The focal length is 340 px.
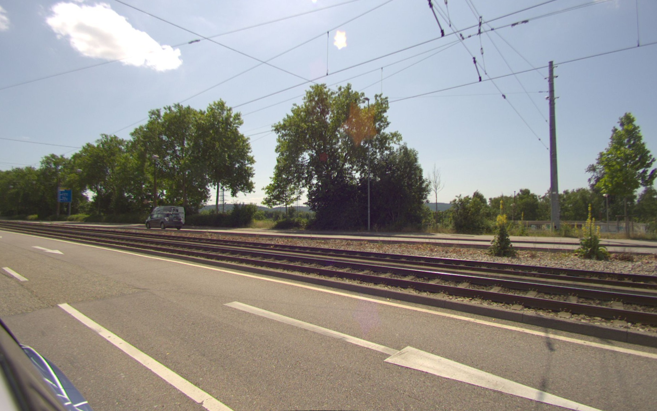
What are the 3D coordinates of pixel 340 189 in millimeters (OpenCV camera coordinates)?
(1713, -1432, 33679)

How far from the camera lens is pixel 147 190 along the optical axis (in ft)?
207

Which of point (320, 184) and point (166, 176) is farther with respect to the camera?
point (166, 176)

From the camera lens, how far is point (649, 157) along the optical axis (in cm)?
2175

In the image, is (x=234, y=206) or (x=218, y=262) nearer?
(x=218, y=262)

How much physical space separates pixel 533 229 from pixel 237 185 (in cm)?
3542

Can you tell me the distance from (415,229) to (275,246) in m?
15.4

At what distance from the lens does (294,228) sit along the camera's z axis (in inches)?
1474

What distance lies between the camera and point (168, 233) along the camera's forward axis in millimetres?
26556

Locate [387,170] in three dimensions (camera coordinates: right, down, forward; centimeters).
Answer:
(576, -294, 3056)

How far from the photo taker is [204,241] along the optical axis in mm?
20614

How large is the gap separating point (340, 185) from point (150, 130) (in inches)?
1145

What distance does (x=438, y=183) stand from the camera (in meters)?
28.7

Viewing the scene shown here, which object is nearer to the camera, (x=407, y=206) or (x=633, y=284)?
(x=633, y=284)

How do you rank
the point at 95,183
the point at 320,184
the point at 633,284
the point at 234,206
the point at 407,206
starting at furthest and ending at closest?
the point at 95,183 > the point at 234,206 > the point at 320,184 > the point at 407,206 > the point at 633,284

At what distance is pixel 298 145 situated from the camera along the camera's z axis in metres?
31.1

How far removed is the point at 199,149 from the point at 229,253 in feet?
113

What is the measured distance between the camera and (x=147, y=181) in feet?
199

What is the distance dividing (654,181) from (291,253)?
79.3 ft

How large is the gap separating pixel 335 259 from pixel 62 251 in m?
11.5

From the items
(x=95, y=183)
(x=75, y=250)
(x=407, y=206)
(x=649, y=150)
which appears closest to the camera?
(x=75, y=250)

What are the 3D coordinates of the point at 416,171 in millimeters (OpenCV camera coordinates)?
(8092, -2742, 29723)

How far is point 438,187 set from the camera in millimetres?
28962
